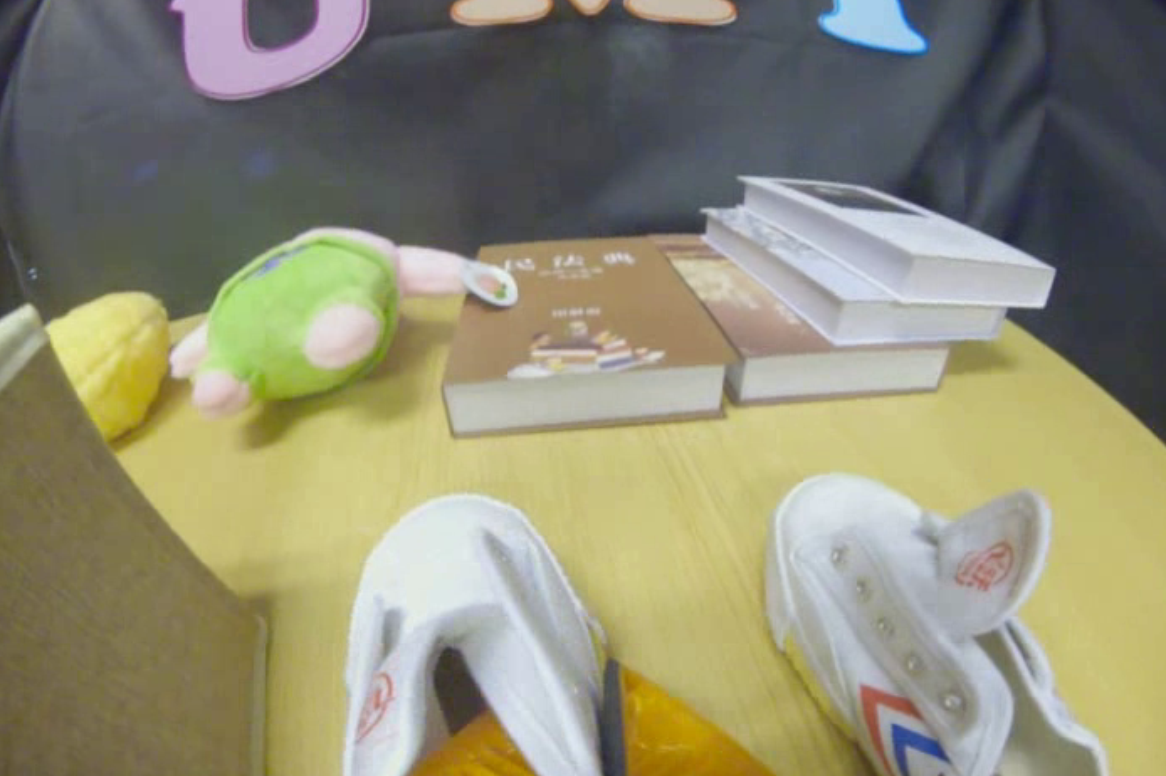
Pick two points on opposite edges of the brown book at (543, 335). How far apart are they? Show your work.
Actual size ≈ 17.4 cm
Endpoints: (452, 343), (713, 322)
Size in pixels = √((713 - 452)² + (343 - 322)²) = 262 px
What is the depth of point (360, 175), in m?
0.563
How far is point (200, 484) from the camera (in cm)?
29.3
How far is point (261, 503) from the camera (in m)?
0.281
